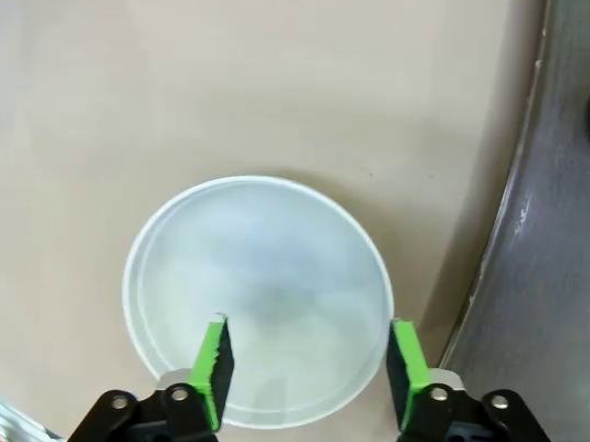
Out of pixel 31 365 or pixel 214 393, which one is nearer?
pixel 214 393

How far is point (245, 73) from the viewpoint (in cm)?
18.7

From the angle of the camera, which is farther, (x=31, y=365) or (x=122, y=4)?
(x=31, y=365)

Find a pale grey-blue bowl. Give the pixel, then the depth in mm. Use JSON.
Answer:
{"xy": [260, 295], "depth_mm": 196}

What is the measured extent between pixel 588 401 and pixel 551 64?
0.20 m

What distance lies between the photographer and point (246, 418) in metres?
0.17

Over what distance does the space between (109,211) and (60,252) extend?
51 millimetres

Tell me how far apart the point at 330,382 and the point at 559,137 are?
165 mm

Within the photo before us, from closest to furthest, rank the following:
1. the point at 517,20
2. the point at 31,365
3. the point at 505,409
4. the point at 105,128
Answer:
the point at 505,409 < the point at 517,20 < the point at 105,128 < the point at 31,365

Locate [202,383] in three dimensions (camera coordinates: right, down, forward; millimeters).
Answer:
(-25, 44, 102)

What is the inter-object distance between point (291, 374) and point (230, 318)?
42 mm

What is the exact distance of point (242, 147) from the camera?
194 mm

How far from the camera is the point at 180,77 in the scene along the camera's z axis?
192 millimetres

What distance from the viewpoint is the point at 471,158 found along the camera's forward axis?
178 mm

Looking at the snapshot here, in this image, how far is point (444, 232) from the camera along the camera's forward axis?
0.19m

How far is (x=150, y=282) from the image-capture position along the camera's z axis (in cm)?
18.9

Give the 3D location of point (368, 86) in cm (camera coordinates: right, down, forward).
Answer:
(3.4, -6.3, 18.0)

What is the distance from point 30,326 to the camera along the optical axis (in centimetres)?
24.1
